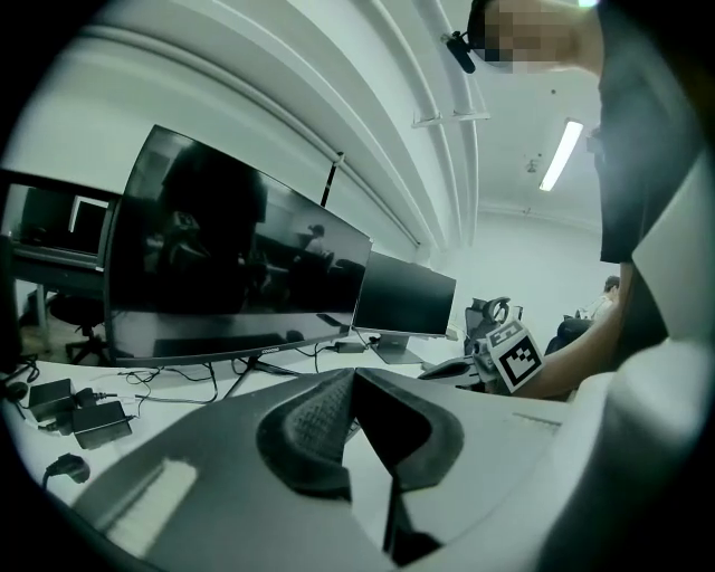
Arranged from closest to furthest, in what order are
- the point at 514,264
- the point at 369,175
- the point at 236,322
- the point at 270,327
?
the point at 236,322, the point at 270,327, the point at 369,175, the point at 514,264

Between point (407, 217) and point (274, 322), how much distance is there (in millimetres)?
1610

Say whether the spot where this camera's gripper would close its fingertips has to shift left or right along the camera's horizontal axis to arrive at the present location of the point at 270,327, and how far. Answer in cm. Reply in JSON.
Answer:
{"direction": "left", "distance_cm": 20.4}

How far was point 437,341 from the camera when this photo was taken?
3.868 feet

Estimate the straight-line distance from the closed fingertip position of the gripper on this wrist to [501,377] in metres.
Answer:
0.21

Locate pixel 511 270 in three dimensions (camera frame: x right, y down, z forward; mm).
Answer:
(2685, -241, 2366)

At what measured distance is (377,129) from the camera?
2.644ft

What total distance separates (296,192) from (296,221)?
0.203ft

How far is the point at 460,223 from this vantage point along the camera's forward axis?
1961 mm

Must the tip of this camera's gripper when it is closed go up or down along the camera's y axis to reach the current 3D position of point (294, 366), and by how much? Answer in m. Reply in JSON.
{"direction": "down", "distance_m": 0.209}

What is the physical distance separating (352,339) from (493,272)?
2997 millimetres

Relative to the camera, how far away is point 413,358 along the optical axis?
0.76 meters

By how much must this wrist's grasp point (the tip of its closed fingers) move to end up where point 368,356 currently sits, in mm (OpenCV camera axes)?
(34, 260, 585)

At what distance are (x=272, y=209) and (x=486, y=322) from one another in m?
1.26

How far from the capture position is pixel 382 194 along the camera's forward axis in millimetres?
1281

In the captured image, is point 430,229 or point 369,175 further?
point 430,229

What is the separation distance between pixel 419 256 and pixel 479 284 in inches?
54.00

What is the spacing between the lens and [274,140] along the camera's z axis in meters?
0.59

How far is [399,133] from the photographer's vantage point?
0.84m

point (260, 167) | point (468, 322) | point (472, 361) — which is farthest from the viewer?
point (468, 322)

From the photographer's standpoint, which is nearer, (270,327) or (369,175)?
(270,327)

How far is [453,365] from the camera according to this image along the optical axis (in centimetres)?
26.1

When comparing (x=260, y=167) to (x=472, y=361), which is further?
(x=260, y=167)

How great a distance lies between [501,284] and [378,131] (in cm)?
302.5

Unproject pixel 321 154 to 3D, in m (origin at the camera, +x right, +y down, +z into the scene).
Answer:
(-0.213, -0.744, 0.813)

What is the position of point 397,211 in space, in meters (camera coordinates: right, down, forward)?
(0.372, -0.702, 1.523)

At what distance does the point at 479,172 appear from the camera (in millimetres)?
1900
